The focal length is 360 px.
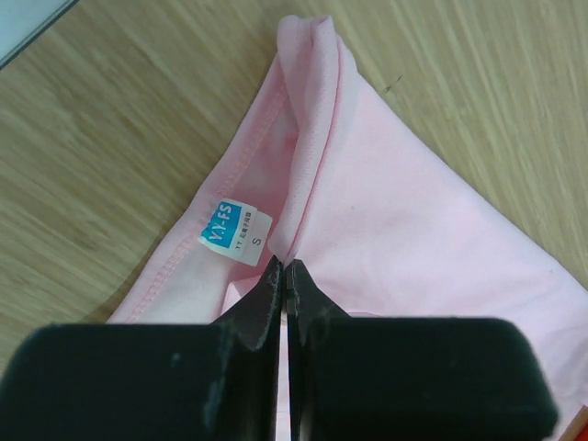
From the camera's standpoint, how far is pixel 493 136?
0.758ft

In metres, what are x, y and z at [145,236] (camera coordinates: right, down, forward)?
(-0.065, 0.006, 0.156)

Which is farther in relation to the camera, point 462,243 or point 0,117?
point 462,243

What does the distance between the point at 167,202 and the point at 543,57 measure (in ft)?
0.810

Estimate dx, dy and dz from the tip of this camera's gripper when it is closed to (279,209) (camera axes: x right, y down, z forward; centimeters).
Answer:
(-0.4, -2.4, 2.5)

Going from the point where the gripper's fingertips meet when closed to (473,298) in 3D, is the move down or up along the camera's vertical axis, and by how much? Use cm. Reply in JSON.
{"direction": "down", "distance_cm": 4.0}

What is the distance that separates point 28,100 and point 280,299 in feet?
0.363

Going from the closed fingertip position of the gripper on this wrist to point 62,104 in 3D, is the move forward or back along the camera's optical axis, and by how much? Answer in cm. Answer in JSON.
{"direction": "back", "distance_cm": 2.1}

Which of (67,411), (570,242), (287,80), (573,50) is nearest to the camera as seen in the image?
(67,411)

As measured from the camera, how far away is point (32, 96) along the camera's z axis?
12.4cm

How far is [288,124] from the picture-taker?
16.5 cm

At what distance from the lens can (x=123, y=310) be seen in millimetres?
158

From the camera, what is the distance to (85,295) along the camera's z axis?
0.152 m

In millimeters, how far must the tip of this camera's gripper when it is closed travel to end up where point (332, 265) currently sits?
60

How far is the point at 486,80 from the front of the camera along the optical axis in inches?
8.40

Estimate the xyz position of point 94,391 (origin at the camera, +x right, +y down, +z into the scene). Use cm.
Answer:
(-1.7, 1.4, 3.0)

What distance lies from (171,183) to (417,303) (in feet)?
0.595

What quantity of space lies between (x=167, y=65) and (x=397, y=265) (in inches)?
6.66

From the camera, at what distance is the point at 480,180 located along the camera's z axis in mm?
239

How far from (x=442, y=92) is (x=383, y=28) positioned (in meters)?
0.053

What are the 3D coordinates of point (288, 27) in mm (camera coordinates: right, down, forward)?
(-2, -82, 149)

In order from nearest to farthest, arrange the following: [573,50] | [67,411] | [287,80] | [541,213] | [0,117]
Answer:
1. [67,411]
2. [0,117]
3. [287,80]
4. [573,50]
5. [541,213]

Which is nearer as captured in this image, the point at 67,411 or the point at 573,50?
the point at 67,411

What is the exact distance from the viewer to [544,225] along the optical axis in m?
0.290

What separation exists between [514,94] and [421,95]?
7.9 cm

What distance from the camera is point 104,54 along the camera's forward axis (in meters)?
0.129
